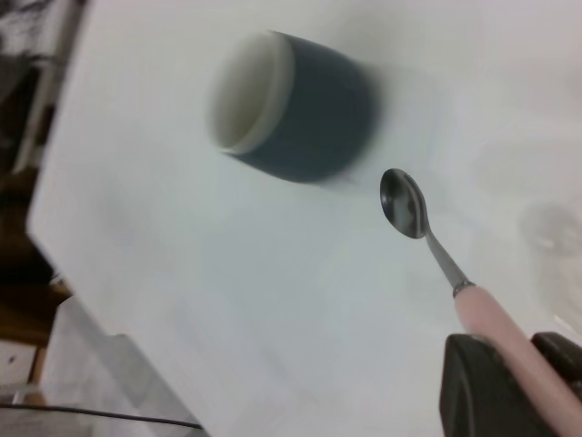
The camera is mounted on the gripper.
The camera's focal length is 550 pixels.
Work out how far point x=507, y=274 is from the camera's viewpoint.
Approximately 12 inches.
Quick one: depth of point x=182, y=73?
It's about 23 inches away.
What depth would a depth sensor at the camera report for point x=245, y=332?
The depth is 18 inches.
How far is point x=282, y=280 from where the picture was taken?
It's roughly 17 inches from the lens.
